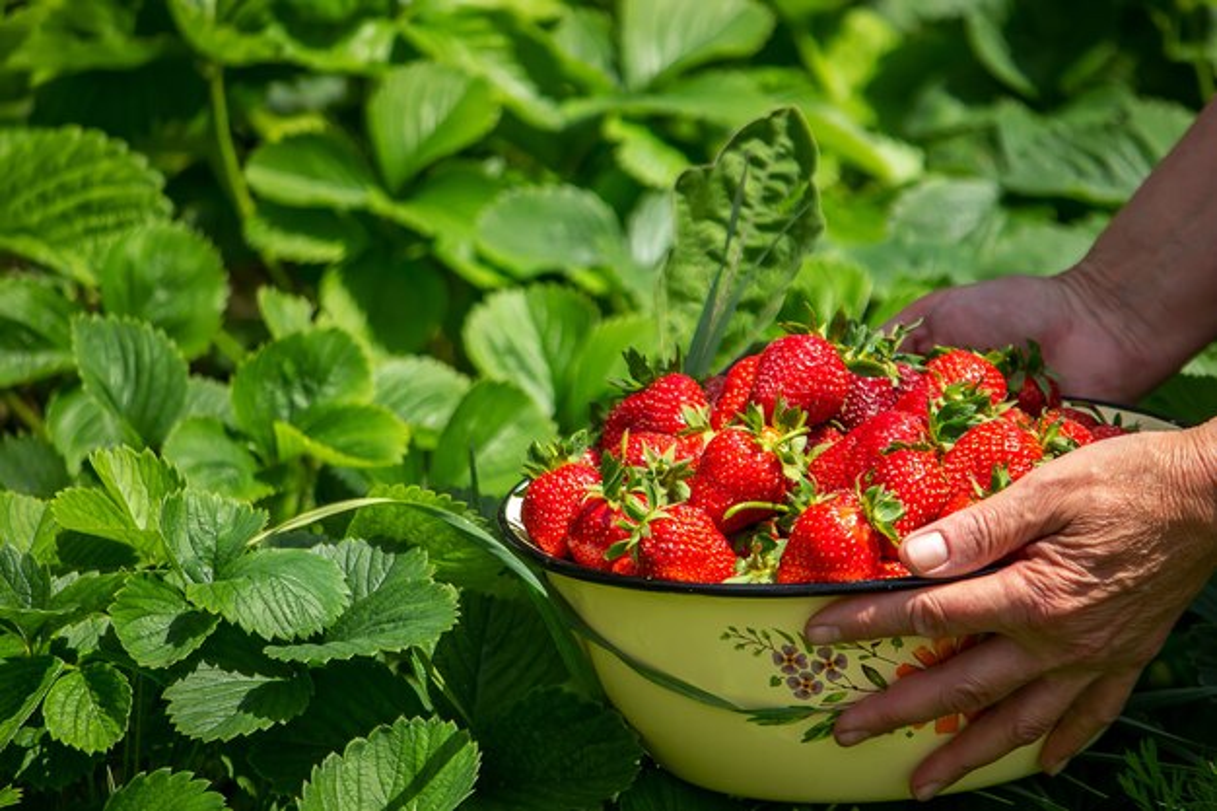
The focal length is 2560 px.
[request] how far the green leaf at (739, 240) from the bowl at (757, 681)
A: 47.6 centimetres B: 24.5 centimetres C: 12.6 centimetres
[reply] B: 24.5 centimetres
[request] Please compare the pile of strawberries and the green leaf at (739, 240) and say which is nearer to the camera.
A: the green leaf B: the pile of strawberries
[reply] B: the pile of strawberries
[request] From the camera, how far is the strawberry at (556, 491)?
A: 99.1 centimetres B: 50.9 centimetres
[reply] A: 99.1 centimetres
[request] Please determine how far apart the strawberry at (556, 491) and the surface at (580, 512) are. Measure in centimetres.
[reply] 1.5 centimetres
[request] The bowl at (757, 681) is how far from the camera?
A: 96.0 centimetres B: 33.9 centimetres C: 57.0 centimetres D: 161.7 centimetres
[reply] A: 96.0 centimetres
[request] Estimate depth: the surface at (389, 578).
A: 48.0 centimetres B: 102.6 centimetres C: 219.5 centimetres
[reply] B: 102.6 centimetres
